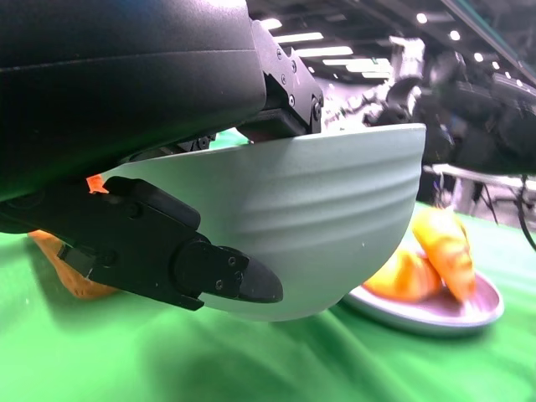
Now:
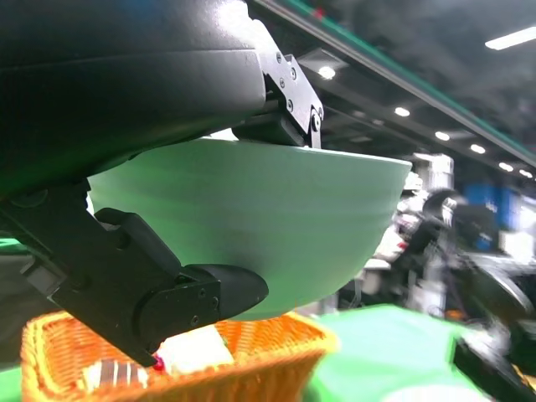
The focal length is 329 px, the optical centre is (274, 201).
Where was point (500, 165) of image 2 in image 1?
[474, 55]
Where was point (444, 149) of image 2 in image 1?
[421, 34]
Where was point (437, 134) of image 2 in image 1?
[418, 16]
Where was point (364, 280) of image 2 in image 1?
hidden
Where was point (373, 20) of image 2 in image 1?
out of view
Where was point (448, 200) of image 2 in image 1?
[415, 90]
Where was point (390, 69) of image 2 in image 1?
out of view
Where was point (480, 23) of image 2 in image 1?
out of view
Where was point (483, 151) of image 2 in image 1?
[459, 37]
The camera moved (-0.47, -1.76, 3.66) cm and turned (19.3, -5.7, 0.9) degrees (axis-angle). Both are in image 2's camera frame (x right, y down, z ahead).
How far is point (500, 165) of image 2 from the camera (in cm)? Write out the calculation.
Same point in image 1: (474, 55)
Lens distortion: small
Corrected for the turn = (474, 55) rotated by (-19.3, 5.7, -0.9) degrees = (500, 166)
Disparity in y = 166 − 165 = 1 px, too small to triangulate
Estimated depth ≈ 615.5 cm
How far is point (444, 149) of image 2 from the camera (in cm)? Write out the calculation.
Same point in image 1: (421, 34)
Lens distortion: small
Corrected for the turn = (421, 34) rotated by (-19.3, 5.7, -0.9) degrees = (443, 150)
Disparity in x = 443 − 444 = -1 px, too small to triangulate
Estimated depth ≈ 639.6 cm
